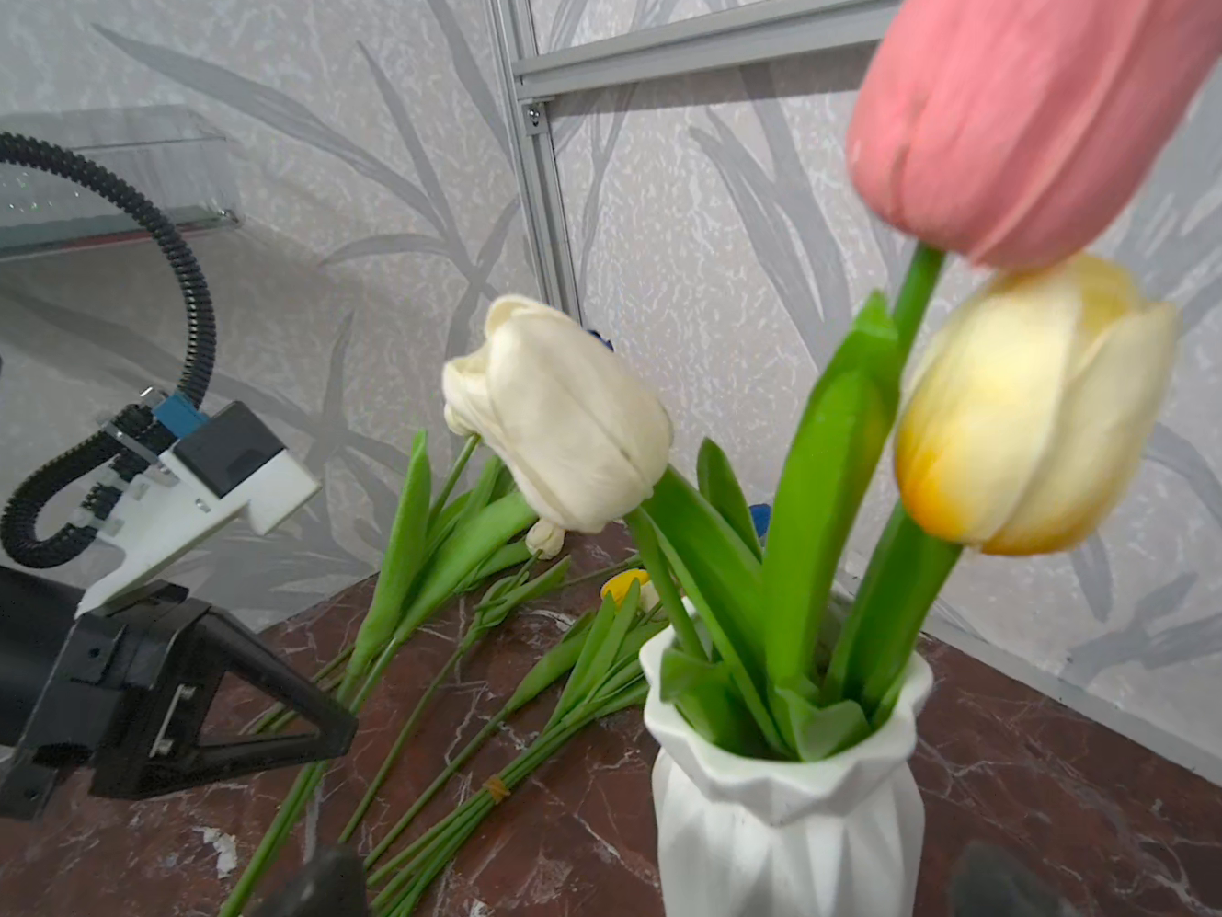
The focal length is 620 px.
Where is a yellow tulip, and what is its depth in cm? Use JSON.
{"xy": [1046, 366], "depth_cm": 8.3}
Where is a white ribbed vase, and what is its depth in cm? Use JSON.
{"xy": [789, 845], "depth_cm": 14.9}
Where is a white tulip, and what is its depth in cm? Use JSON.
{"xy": [543, 389], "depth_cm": 10.2}
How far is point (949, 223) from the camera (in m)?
0.075
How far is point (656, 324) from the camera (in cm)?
66.8
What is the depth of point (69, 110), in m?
0.464
